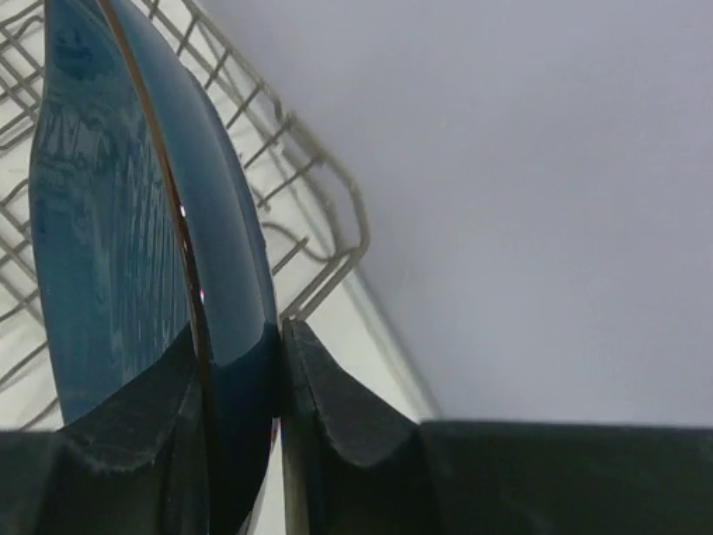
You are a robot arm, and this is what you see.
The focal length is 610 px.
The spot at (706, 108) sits 0.306 m from the camera.
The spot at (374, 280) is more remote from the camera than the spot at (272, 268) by 0.088 m.
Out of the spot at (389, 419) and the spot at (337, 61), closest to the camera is the spot at (389, 419).
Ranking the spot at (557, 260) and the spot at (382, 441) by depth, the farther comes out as the spot at (557, 260).
